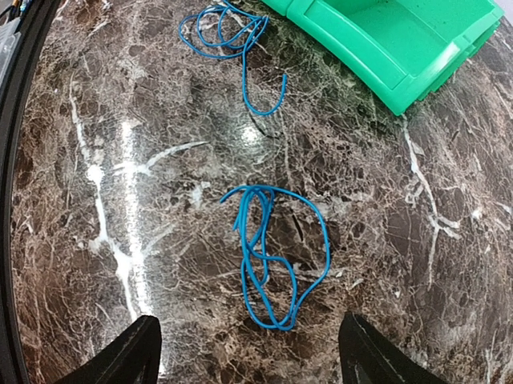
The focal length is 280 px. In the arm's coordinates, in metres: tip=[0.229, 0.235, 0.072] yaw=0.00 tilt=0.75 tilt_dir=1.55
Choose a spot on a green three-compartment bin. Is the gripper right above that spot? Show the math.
Green three-compartment bin: at (403, 46)
Where the gripper would land: (248, 312)
Offset right in the image ≈ 0.152 m
Offset up in the image ≈ 0.221 m
Image right, in the arm's axes = (cos(yaw), sin(yaw)) = (cos(0.00), sin(0.00)) = (1.000, 0.000)
Image up, in the arm's axes = (-sin(yaw), cos(yaw)) = (0.000, 1.000)
Move = offset right * image right + offset up * image up = 0.152 * (1.000, 0.000) + 0.221 * (0.000, 1.000) = (0.152, 0.221) m
Target = tip + move = (0.229, 0.235) + (0.152, 0.221) = (0.381, 0.456) m
Length of the move = sqrt(0.152^2 + 0.221^2) = 0.268 m
Lined up (within 0.02 m)? 0.268 >= 0.02, so no
